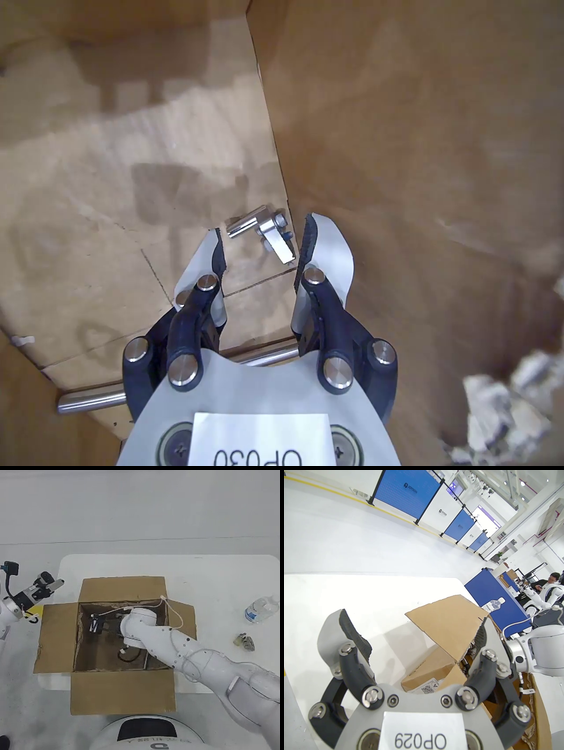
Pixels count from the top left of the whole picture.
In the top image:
depth of the point at (272, 429): 5.8 cm
depth of the point at (281, 427): 5.8 cm
estimated depth of the point at (315, 407): 6.2 cm
